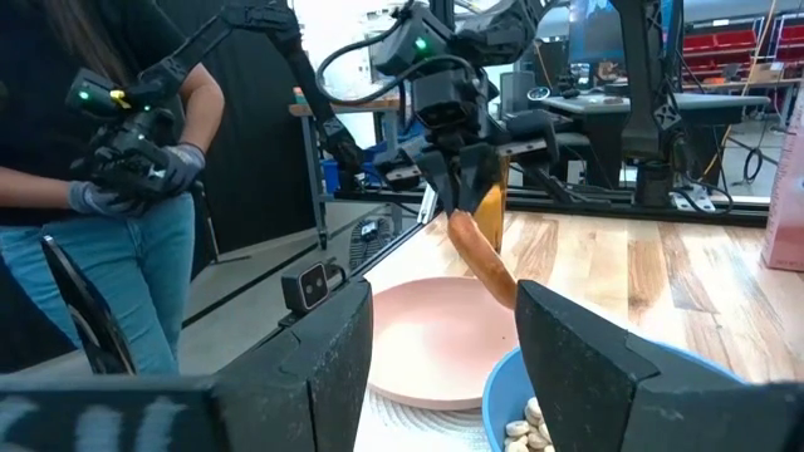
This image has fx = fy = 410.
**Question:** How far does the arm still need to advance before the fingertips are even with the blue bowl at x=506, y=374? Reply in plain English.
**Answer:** Along where the gripper points, the separation between its tips and the blue bowl at x=506, y=374 is 5.0 in.

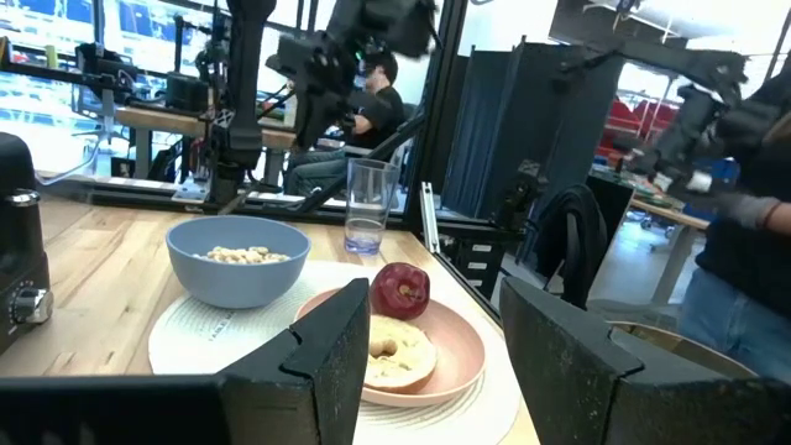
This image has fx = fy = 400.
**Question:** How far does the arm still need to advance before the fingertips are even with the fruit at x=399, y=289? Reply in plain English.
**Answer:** Along where the gripper points, the separation between its tips and the fruit at x=399, y=289 is 11.1 in.

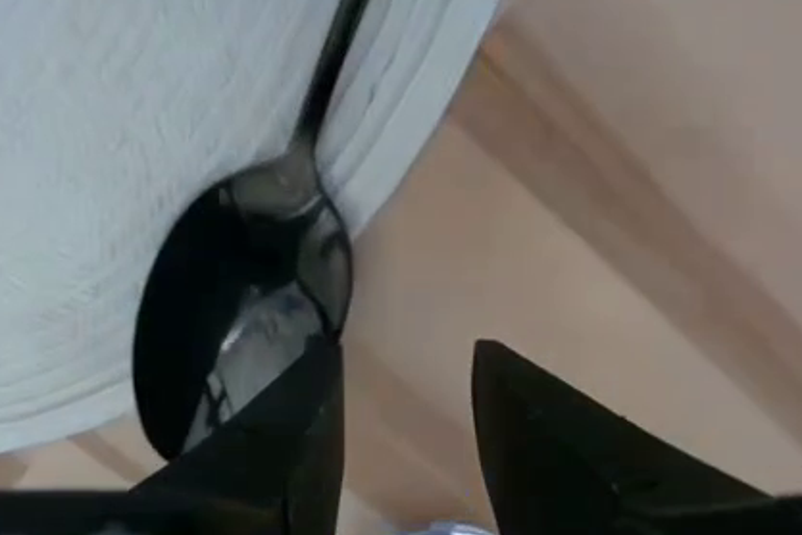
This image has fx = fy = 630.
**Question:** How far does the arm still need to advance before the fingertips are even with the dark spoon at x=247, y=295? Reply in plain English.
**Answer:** Along where the gripper points, the separation between its tips and the dark spoon at x=247, y=295 is 1.1 in.

